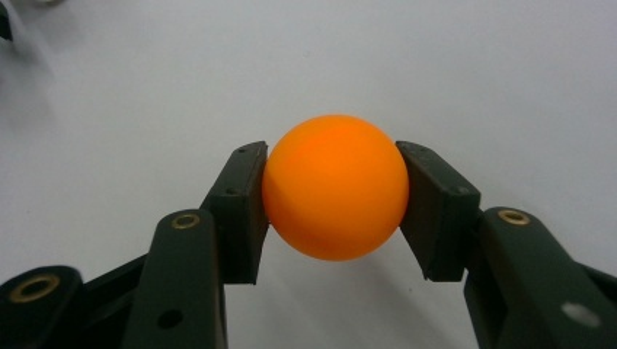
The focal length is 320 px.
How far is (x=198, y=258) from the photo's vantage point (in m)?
0.061

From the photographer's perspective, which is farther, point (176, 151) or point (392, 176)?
point (176, 151)

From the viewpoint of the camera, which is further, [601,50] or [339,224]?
[601,50]

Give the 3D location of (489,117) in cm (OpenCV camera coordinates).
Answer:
(8.7, -2.7, 15.1)

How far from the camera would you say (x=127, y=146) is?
18.3 cm

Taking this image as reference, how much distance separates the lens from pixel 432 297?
0.127m

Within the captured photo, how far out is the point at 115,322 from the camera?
0.061 meters

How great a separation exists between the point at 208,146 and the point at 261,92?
0.140ft

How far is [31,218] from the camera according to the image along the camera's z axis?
6.91 inches

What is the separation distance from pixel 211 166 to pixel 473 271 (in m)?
0.133

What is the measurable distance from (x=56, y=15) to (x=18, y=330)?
0.298 meters

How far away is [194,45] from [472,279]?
0.206 m

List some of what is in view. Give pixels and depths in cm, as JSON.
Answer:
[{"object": "orange ball", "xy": [335, 183], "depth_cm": 7.8}]

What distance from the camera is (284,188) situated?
0.082 meters

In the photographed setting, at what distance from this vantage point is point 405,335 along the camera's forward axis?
12.4 cm

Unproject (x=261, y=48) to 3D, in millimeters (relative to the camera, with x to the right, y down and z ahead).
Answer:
(-29, -78, 195)

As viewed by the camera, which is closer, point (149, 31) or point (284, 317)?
point (284, 317)

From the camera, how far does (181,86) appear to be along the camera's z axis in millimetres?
194
